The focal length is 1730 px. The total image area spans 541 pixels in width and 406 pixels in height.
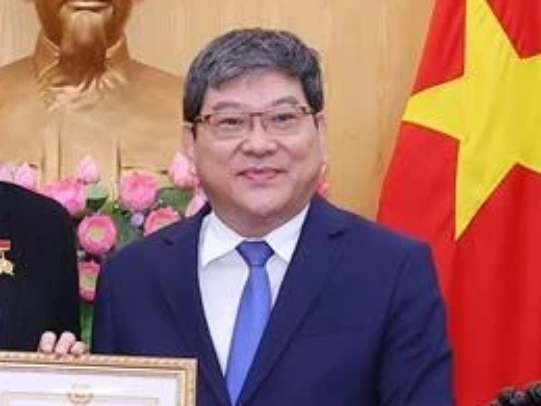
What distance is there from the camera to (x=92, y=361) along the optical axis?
2030 mm

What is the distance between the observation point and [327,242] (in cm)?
209

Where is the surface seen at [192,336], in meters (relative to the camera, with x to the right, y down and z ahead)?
(-0.09, 0.16, 2.05)

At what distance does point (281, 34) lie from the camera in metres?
2.10

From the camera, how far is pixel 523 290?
3.99 m

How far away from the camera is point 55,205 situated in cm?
228

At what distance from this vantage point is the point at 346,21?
4.29 meters

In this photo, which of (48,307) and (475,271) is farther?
(475,271)

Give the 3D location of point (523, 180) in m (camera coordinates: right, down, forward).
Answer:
(0.57, -0.05, 4.00)

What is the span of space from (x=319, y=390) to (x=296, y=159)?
27 cm

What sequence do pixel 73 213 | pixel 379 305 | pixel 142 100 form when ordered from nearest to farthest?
pixel 379 305 < pixel 73 213 < pixel 142 100

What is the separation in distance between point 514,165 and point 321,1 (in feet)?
2.16

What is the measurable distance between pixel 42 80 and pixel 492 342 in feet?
3.86

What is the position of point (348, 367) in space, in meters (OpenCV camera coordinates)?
(0.09, 0.19, 2.03)

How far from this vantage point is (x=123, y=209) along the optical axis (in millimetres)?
3307

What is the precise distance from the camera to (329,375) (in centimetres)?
202

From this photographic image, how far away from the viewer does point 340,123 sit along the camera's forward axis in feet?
14.1

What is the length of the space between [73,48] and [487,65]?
3.12ft

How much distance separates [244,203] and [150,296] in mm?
164

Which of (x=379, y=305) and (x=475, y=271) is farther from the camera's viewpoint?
(x=475, y=271)

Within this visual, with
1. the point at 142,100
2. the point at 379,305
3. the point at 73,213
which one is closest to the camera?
the point at 379,305

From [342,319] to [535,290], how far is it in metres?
2.00
